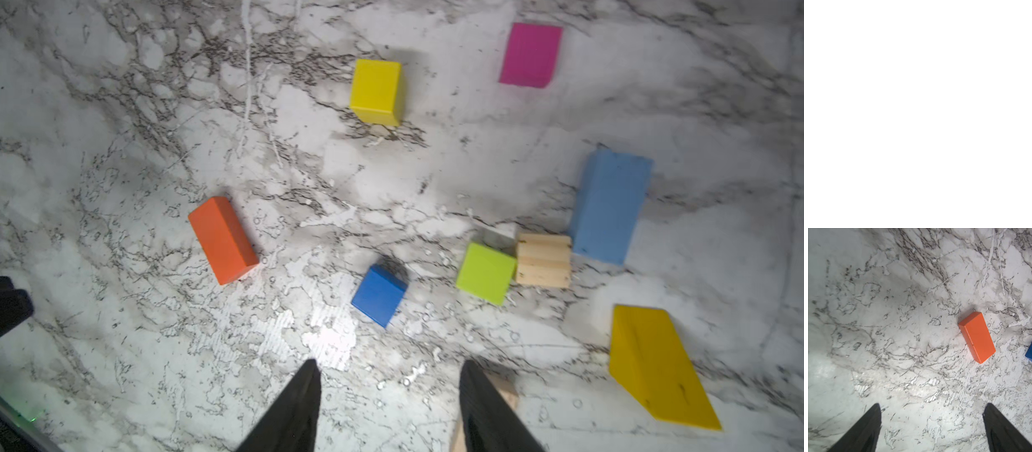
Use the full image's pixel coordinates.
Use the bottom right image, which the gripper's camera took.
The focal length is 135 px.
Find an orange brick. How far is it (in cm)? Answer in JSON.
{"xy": [977, 337], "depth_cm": 17.4}
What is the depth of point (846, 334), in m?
0.135
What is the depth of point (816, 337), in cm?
12.7
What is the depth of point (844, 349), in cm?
13.7
